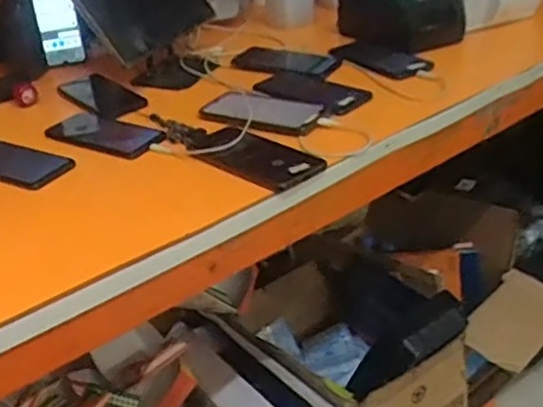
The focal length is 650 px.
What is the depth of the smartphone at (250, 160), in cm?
77.5
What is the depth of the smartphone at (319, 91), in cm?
92.3
